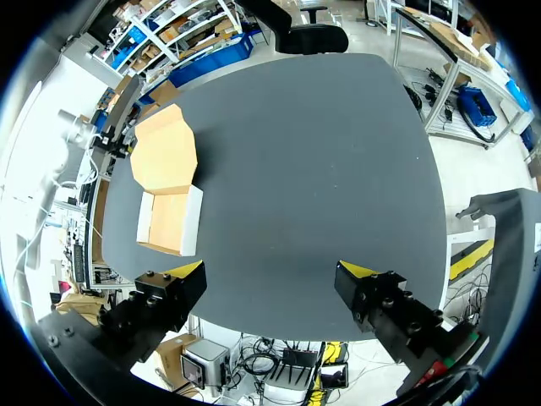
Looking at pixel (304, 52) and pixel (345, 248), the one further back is pixel (304, 52).
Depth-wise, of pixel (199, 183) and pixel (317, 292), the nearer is pixel (317, 292).
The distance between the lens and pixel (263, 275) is 11 in.
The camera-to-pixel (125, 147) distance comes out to 20 in.
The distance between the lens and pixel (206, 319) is 12 in.
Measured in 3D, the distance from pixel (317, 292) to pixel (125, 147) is 31 in.
